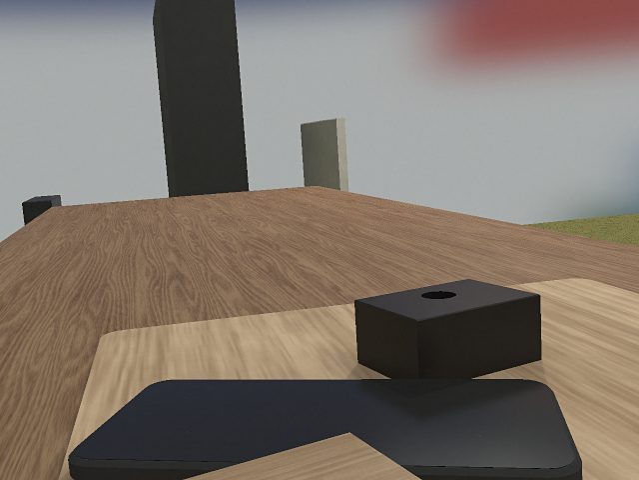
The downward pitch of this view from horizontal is 8°.
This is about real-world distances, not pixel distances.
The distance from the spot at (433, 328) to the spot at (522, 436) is 7 cm.
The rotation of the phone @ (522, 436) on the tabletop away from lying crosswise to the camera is 10°.
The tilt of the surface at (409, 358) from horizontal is 90°.
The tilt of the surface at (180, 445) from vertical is 90°.
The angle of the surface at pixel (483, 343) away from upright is 0°.
